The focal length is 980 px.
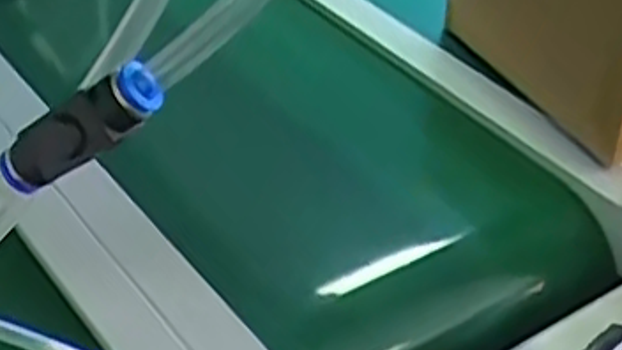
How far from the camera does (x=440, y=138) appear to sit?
2.854 ft

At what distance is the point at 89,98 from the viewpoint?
0.801ft

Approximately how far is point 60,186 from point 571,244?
397 millimetres

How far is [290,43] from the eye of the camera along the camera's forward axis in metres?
0.928

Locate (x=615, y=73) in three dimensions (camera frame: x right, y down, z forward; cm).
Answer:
(24.0, -8.0, 77.7)

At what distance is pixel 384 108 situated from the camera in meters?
0.902

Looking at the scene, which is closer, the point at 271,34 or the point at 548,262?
the point at 548,262

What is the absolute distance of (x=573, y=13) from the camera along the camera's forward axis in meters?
0.772

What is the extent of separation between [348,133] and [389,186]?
2.48 inches

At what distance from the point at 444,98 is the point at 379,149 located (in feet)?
0.290

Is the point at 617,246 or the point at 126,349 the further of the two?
the point at 617,246

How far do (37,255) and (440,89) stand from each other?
378 millimetres

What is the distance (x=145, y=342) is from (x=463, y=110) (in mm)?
369

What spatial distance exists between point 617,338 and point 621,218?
16.7 cm

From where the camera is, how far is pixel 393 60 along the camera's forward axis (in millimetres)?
898

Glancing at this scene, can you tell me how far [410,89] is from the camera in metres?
0.884

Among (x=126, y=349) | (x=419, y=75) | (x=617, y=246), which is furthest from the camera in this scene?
(x=419, y=75)

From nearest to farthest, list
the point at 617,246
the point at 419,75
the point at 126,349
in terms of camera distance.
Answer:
the point at 126,349 → the point at 617,246 → the point at 419,75

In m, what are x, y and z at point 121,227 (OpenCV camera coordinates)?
(-0.135, 0.037, 0.700)

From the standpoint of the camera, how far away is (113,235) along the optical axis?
0.693 m

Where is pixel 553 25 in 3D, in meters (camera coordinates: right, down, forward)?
(0.201, -0.123, 0.816)

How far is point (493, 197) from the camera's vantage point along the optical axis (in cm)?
83.5

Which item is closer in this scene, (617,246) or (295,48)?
(617,246)
